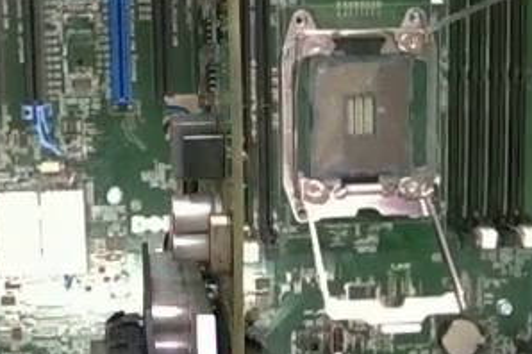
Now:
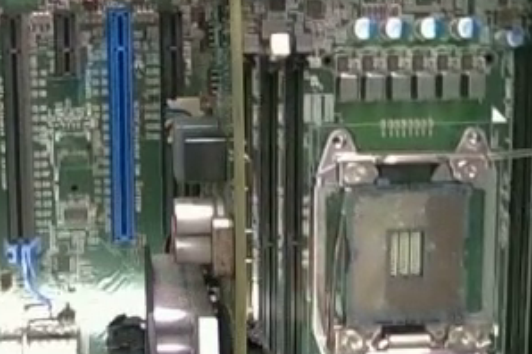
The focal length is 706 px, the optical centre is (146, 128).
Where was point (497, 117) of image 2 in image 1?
out of view
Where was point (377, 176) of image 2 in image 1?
[334, 48]
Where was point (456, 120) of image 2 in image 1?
[400, 2]
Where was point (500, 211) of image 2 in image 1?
[440, 79]
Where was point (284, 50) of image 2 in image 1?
out of view
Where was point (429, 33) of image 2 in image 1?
out of view
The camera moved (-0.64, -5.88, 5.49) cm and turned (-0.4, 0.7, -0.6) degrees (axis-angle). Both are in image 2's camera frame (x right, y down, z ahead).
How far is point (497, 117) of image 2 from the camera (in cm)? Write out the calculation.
Same point in image 1: out of view, so can't triangulate
Depth: about 28.5 cm
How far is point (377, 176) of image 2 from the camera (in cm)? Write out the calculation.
Same point in image 1: (334, 48)
Lens distortion: small
Without the rotation = (334, 48) rotated by (0.4, -0.7, 0.6) degrees = (326, 45)
Shift in y = 45 - 176 = -131 px
Pixels from centre = 45 - 128 = -83 px
Depth = (focal length * move down - pixels from centre * move ahead) / shift = (706 * (-5.88) - (-83) * 5.49) / (-131) = (-4151.28 - (-455.67)) / (-131) = -3695.61 / (-131) = 28.2 cm
